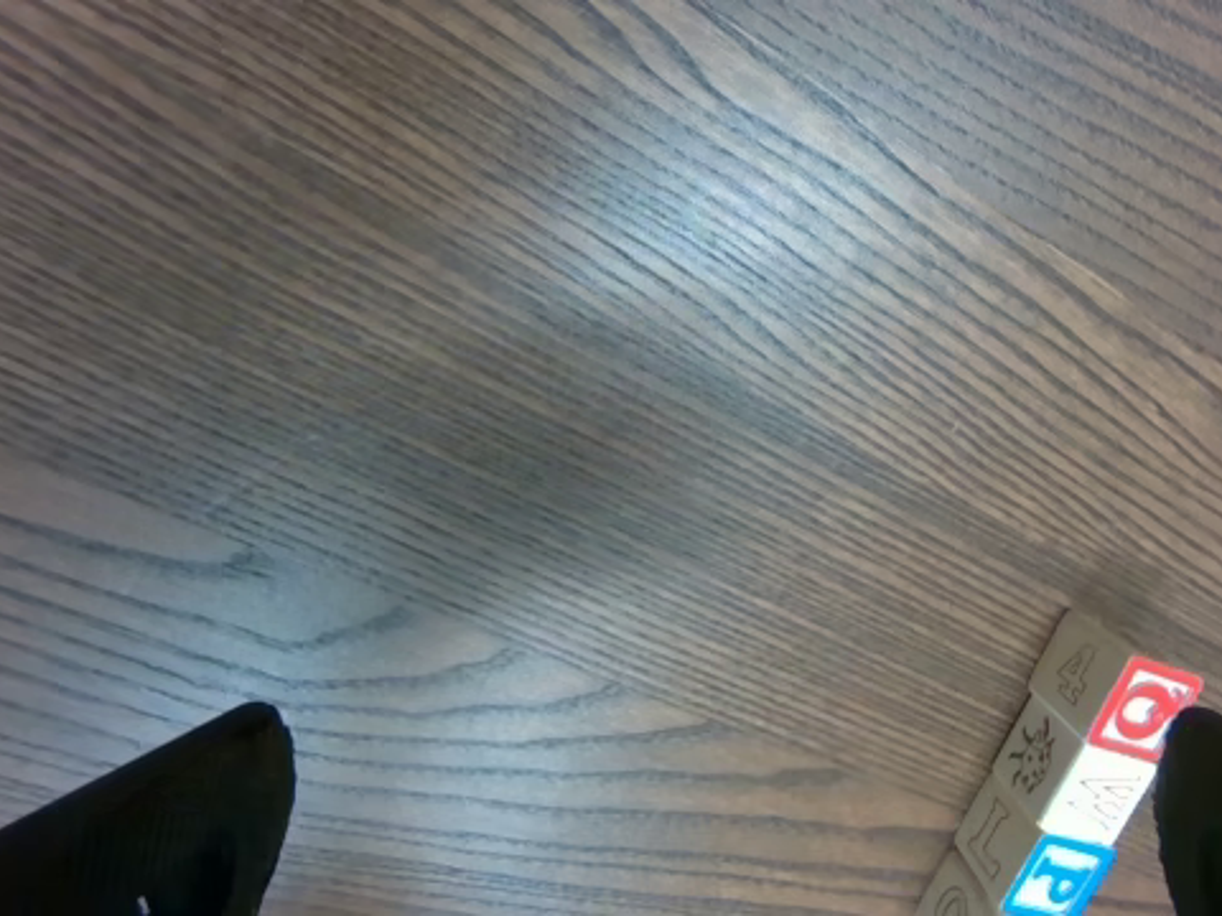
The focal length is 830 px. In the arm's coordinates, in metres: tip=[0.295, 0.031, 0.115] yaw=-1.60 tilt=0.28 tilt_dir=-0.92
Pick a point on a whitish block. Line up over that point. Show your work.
Whitish block: at (1093, 795)
Where the gripper would land: (603, 457)
Gap right in the image ≈ 0.139 m
Gap up in the image ≈ -0.104 m
Image right, in the arm's axes = (cos(yaw), sin(yaw)) = (cos(-1.60), sin(-1.60)) = (-0.029, -1.000)
Image up, in the arm's axes = (-sin(yaw), cos(yaw)) = (1.000, -0.029)
Move = gap right × image right + gap up × image up = 0.139 × (-0.029, -1.000) + (-0.104) × (1.000, -0.029) = (-0.108, -0.136) m
New position = tip + move = (0.295, 0.031) + (-0.108, -0.136) = (0.187, -0.105) m
Length of the move = √((-0.108)² + (-0.136)²) = 0.174 m
Lined up to begin with (within 0.02 m)? 0.174 ≥ 0.02, so no
